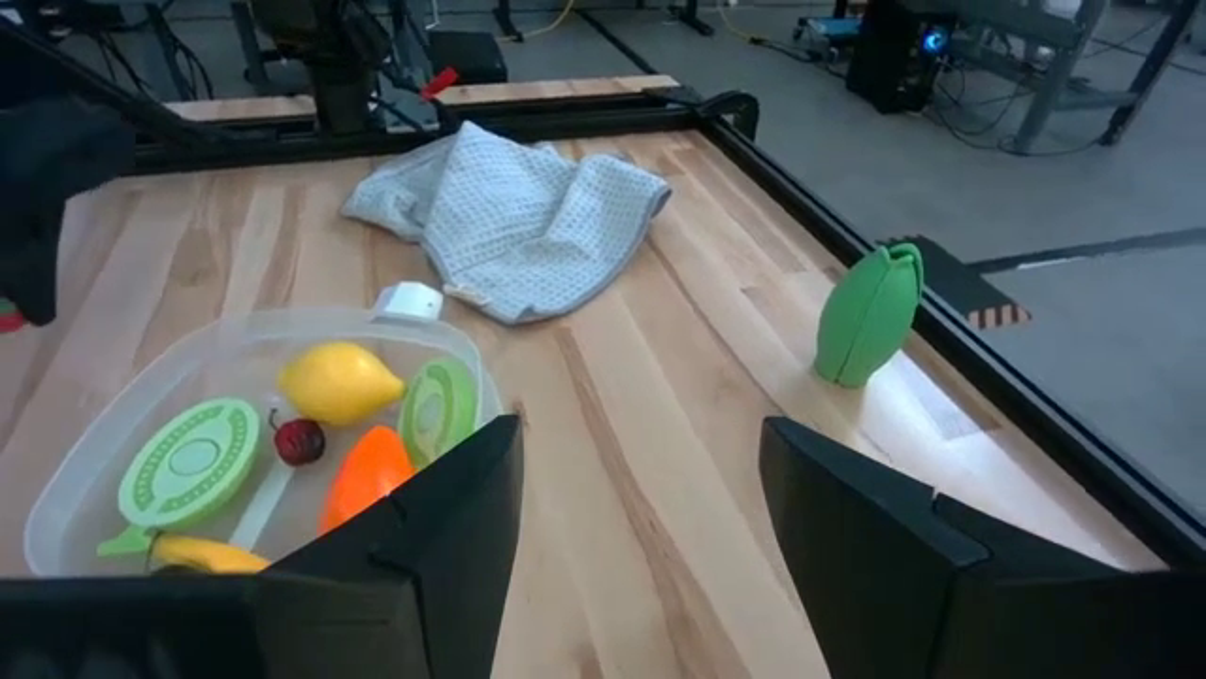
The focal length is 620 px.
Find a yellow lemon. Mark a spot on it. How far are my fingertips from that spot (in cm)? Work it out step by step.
Where the fingertips would meet: pixel (660, 442), depth ≈ 10.9 cm
Yellow lemon: pixel (336, 383), depth ≈ 30.8 cm
Ahead = object depth - fingertip depth = 30.8 - 10.9 = 19.9 cm
Right of the fingertips ≈ -14.3 cm
Down from the fingertips ≈ 0.5 cm
Straight-line distance = √(ahead² + right² + down²) = √(19.9² + (-14.3)² + 0.5²) = 24.5 cm
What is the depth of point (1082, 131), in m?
3.268
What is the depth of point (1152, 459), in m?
1.552
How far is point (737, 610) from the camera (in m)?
0.271
